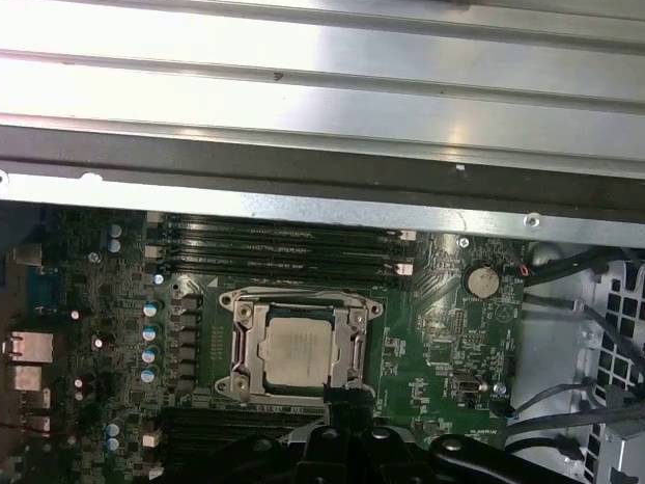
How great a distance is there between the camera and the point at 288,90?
27.9cm

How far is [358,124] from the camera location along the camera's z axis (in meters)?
0.283

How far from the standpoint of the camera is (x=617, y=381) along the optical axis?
10.39 inches

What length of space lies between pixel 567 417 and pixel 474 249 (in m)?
0.107

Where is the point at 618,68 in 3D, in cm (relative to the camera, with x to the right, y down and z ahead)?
(20.7, -12.1, 28.6)

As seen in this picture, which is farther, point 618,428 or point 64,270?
point 64,270

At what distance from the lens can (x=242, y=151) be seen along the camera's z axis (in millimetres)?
105

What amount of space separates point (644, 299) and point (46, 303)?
1.205ft

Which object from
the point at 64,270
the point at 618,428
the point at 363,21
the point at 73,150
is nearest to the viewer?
the point at 73,150

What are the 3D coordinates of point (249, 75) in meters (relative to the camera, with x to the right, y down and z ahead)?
(-0.049, -0.112, 0.276)

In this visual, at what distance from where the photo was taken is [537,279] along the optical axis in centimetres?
27.9

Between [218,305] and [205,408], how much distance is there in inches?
2.68

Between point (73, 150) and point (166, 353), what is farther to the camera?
point (166, 353)

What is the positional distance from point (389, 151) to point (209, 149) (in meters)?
0.199

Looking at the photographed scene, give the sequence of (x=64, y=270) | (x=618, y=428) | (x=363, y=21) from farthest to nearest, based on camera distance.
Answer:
(x=363, y=21)
(x=64, y=270)
(x=618, y=428)

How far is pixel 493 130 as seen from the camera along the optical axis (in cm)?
28.6

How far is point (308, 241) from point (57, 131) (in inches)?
6.62

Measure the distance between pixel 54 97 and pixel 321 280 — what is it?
21.5 cm

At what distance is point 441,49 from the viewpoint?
0.280 metres

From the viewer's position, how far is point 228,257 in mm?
257

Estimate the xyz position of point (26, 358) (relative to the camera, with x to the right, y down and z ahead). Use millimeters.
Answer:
(-166, 66, 227)

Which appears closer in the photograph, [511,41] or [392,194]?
[392,194]

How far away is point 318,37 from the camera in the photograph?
0.275 m
